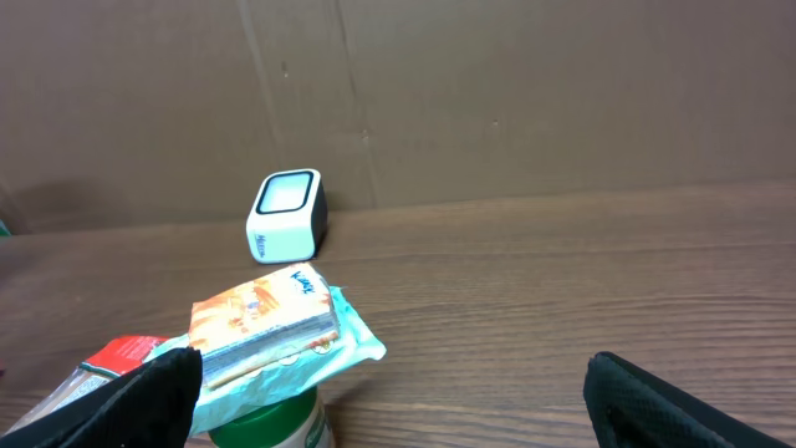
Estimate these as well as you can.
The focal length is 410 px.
left or right: which way must the green-lidded jar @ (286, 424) be moved to line up with the gripper?
Answer: Right.
right or left: which way should the white barcode scanner be moved, in this photo, to come into line with the gripper?
Answer: Right.
As seen in the frame, should the green-lidded jar be carried up or down to reach the white barcode scanner?
Answer: Up.
Compared with the white barcode scanner, is the green-lidded jar farther from the camera or closer to it?
Answer: Closer.
